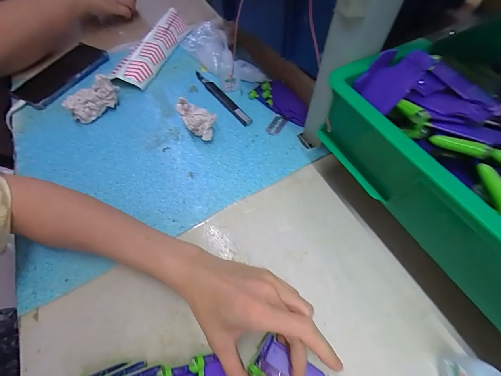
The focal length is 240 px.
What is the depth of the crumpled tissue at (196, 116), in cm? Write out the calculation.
Opposite edges: (175, 106), (213, 130)
True span across the view ≈ 6.5 cm
Apparent span = √((213 − 175)² + (130 − 106)²) = 45 px
Depth = focal length × true span ÷ apparent span = 240 × 6.5 ÷ 45 = 34.7 cm
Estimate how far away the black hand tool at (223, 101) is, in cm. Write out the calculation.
Opposite edges: (195, 71), (250, 124)
True span across the view ≈ 13.4 cm
Apparent span = √((250 − 195)² + (124 − 71)²) = 76 px
Depth = focal length × true span ÷ apparent span = 240 × 13.4 ÷ 76 = 42.3 cm
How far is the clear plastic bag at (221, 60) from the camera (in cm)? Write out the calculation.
Opposite edges: (205, 21), (257, 82)
True span across the view ≈ 15.3 cm
Apparent span = √((257 − 205)² + (82 − 21)²) = 80 px
Depth = focal length × true span ÷ apparent span = 240 × 15.3 ÷ 80 = 45.9 cm
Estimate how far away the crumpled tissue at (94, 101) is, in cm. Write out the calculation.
Opposite edges: (74, 119), (117, 86)
True span across the view ≈ 8.9 cm
Apparent span = √((117 − 74)² + (119 − 86)²) = 54 px
Depth = focal length × true span ÷ apparent span = 240 × 8.9 ÷ 54 = 39.6 cm
